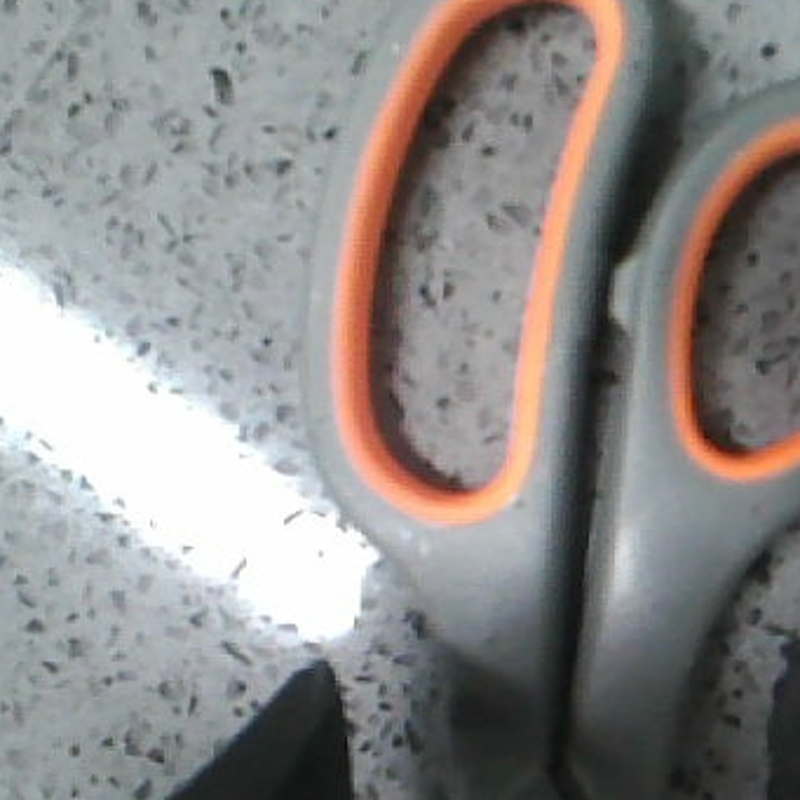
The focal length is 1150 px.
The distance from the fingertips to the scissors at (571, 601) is 2.0 centimetres.
